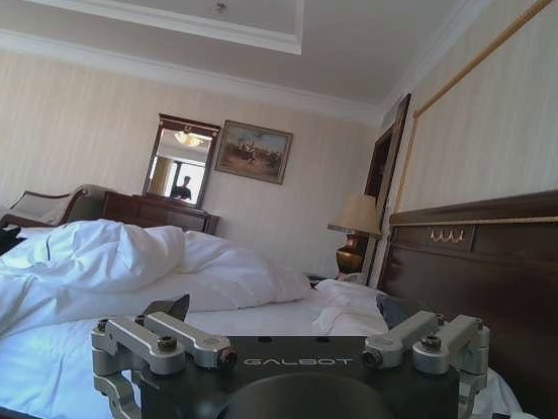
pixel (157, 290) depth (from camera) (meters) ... 1.21
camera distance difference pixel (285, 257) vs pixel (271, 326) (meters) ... 3.03
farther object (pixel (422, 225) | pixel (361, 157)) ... pixel (361, 157)
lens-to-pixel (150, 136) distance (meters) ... 4.57
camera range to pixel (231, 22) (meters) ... 3.52
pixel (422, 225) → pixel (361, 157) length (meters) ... 2.46
